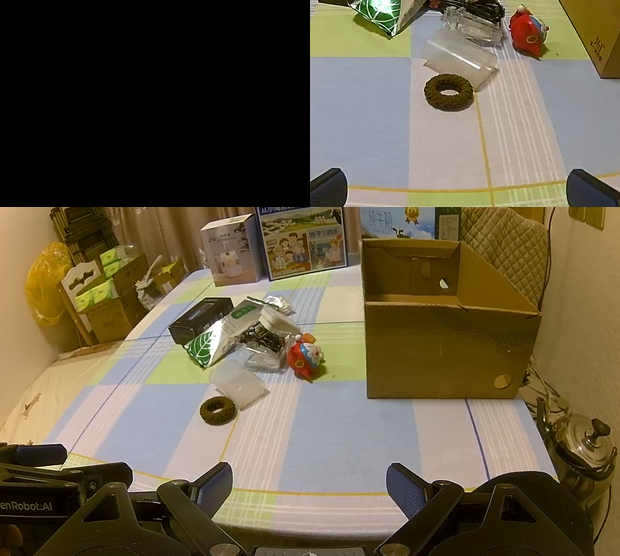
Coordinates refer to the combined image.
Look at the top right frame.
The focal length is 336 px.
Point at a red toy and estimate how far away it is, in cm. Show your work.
Position in the image: (528, 29)
Endpoints: (509, 24), (545, 38)
Apparent span = √((545 - 509)² + (38 - 24)²) = 39 px
Physical span ≈ 4.9 cm
Distance from the camera = focal length · physical span / apparent span = 336 · 4.9 / 39 = 42.2 cm
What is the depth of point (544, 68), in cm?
40.5
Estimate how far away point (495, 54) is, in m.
0.417
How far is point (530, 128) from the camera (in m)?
0.335
